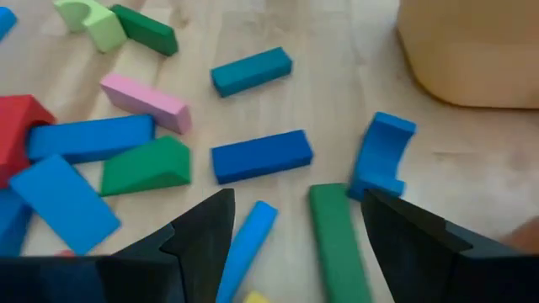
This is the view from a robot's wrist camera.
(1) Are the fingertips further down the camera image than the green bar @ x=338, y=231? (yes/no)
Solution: no
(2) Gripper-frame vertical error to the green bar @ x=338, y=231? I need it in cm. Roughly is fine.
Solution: down by 5 cm
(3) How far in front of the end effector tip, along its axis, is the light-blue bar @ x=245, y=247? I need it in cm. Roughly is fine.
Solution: 3 cm
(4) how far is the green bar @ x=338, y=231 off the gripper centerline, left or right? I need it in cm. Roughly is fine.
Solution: right by 3 cm
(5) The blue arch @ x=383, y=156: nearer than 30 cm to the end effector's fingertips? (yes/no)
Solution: yes
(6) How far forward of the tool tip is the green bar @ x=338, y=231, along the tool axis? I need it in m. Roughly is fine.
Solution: 0.04 m
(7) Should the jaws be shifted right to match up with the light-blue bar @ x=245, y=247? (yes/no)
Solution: no
